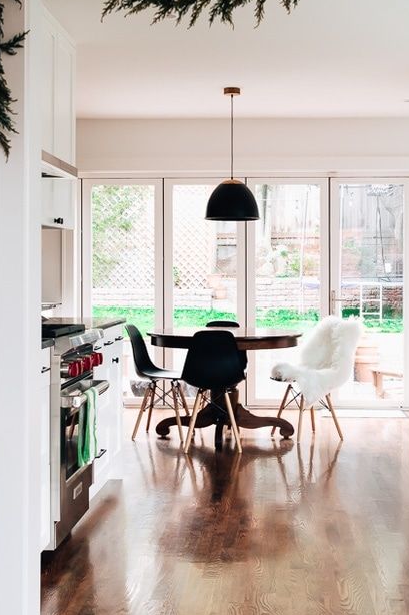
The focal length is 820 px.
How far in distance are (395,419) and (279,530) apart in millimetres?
3192

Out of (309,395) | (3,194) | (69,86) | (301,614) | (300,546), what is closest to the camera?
(3,194)

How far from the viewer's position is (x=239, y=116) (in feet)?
23.3

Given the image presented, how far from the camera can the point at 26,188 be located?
93.9 inches

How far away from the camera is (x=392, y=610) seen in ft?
9.93

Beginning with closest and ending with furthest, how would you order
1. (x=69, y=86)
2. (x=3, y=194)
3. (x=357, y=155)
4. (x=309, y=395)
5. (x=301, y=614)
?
(x=3, y=194) → (x=301, y=614) → (x=69, y=86) → (x=309, y=395) → (x=357, y=155)

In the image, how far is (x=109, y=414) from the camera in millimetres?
4563

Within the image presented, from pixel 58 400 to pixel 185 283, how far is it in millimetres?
4011

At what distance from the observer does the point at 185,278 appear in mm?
7428

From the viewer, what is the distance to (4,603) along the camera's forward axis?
7.84 ft

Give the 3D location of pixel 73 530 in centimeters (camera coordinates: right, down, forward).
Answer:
(-64, 108, 402)

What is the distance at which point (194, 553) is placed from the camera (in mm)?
3657

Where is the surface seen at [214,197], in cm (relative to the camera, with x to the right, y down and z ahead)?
(7, -80, 594)

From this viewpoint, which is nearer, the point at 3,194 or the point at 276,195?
the point at 3,194

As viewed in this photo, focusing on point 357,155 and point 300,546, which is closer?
point 300,546

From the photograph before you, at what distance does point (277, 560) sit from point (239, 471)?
1596 mm

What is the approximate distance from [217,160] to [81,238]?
56.2 inches

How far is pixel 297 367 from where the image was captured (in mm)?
6257

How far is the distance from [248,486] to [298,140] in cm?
353

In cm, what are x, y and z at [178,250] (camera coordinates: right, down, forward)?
(-24, -52, 744)

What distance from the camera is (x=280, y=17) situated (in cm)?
428

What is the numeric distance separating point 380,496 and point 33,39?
322 centimetres
